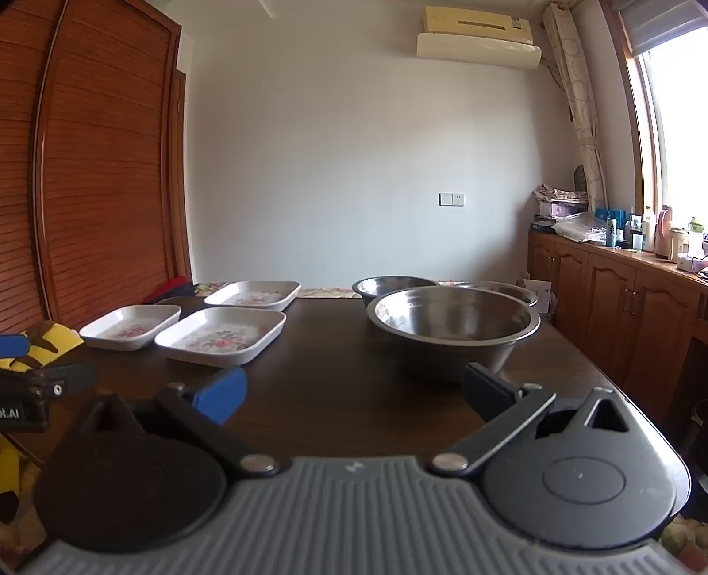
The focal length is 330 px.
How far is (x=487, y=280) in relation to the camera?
7.531 feet

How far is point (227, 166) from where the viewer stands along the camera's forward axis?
2.236 m

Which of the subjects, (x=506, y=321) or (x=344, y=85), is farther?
(x=344, y=85)

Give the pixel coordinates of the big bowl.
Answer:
(455, 330)

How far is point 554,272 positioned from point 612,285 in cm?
61.6

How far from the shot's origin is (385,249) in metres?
2.306

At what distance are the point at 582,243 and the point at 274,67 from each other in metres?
2.425

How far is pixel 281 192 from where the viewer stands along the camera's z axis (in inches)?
89.03

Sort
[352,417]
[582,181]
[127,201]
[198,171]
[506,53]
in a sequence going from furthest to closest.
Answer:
[198,171] → [582,181] → [506,53] → [127,201] → [352,417]

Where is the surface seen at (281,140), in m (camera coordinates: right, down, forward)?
(-0.547, -1.100, 2.164)

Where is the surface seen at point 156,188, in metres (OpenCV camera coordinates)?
(-0.820, -0.425, 1.119)

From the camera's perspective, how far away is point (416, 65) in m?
1.946

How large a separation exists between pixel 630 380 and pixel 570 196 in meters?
1.312

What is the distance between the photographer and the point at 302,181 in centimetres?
222.9

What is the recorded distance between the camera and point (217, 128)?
2165mm

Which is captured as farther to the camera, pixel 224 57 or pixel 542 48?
pixel 224 57

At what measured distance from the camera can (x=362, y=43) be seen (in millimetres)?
1928

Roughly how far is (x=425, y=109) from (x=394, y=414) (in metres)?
2.270
